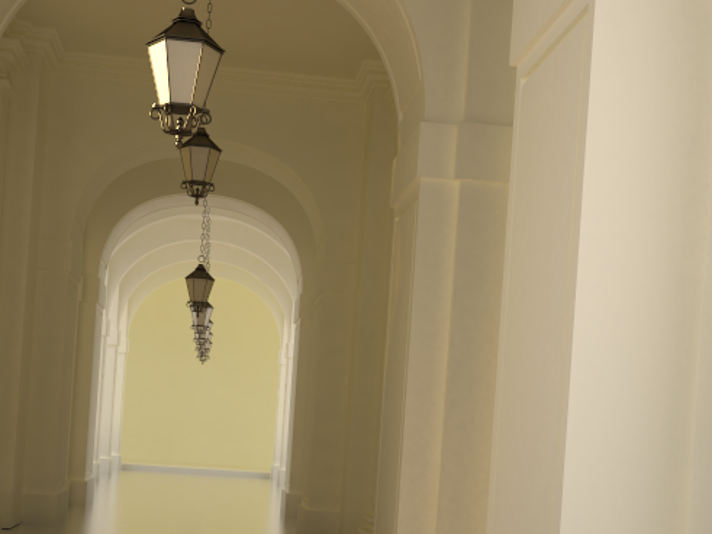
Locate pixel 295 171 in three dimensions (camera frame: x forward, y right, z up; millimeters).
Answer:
(18541, -873, 1332)

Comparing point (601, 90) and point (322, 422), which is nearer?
point (601, 90)

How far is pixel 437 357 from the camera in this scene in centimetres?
984

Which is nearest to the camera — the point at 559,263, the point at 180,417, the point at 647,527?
the point at 647,527

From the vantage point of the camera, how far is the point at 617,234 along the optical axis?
5435mm

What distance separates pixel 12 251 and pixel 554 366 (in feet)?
41.4

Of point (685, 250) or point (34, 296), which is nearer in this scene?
point (685, 250)

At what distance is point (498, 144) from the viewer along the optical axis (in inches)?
392

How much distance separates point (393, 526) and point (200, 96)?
12.2ft

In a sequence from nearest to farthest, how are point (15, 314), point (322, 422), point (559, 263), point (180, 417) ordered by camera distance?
point (559, 263) < point (15, 314) < point (322, 422) < point (180, 417)

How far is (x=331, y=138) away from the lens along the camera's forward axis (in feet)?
61.2

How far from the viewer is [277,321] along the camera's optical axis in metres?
39.5

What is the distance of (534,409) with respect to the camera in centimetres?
587

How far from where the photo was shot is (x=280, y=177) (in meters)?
19.6

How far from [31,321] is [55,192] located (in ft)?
6.17

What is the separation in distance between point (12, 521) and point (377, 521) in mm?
7740

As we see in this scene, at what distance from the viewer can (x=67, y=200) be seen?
1812 centimetres

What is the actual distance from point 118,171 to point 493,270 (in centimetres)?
1066

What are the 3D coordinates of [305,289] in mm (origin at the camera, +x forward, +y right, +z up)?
(22884, -909, -420)

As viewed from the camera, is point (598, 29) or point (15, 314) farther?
point (15, 314)

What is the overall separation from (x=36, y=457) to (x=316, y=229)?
5329 millimetres

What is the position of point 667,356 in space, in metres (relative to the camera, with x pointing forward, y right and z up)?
(5.40, 1.33, -0.38)

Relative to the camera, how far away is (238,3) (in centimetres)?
1571
